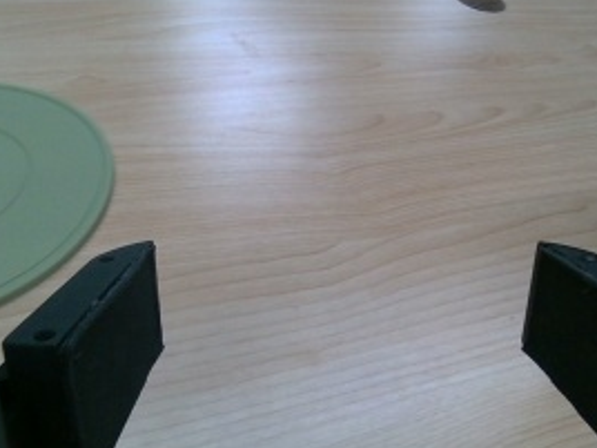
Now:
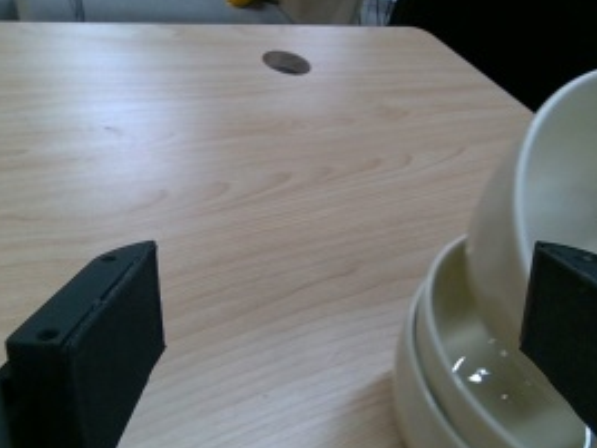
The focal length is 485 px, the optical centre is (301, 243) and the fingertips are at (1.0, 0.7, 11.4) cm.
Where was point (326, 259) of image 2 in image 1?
[553, 194]
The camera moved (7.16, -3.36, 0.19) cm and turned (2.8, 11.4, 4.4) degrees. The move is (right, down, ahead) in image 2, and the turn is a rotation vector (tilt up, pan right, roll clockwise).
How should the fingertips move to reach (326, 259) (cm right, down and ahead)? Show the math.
Same point in image 1: (553, 194)
Lens distortion: small
Corrected for the turn = (553, 194) rotated by (-2.8, -11.4, -4.4) degrees = (437, 207)
Parallax in x = 437 - 326 = 111 px
Pixels from centre = 437 - 301 = 136 px
Depth = (focal length * move right - pixels from centre * move ahead) / parallax = (485 * 7.16 - 136 * 0.19) / 111 = (3472.6 - 25.84) / 111 = 3446.76 / 111 = 31.1 cm
Right of the camera = (x - centre x) * depth / focal length = (326 - 301) * 31.1 / 485 = 1.6 cm
Down from the camera = (y - centre y) * depth / focal length = (259 - 243) * 31.1 / 485 = 1.0 cm
Offset = (right, down, depth) - fingertips = (1.6, 1.0, 31.1) - (1.0, 0.7, 11.4) = (0.6, 0.3, 19.7) cm
Between the fingers? no
